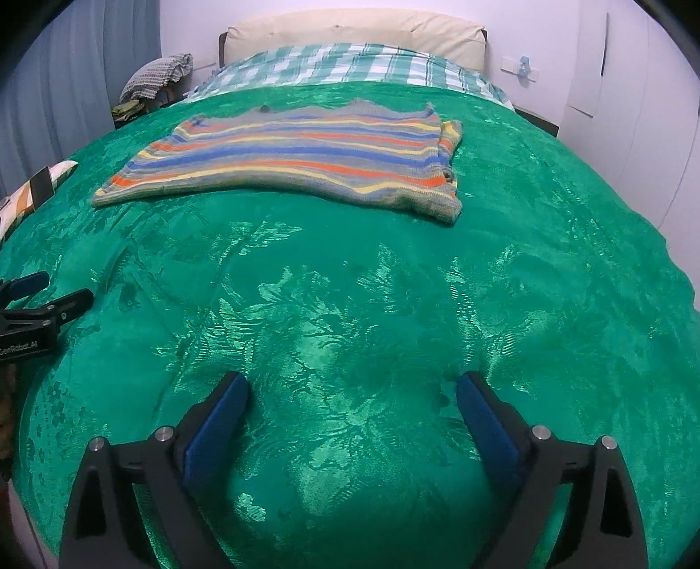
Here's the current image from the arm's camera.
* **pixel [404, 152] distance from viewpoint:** 8.6 inches
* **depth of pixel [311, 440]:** 3.2 inches
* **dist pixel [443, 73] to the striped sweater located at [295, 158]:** 51.1 inches
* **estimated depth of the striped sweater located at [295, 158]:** 8.0 inches
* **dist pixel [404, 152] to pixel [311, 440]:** 8.9 inches
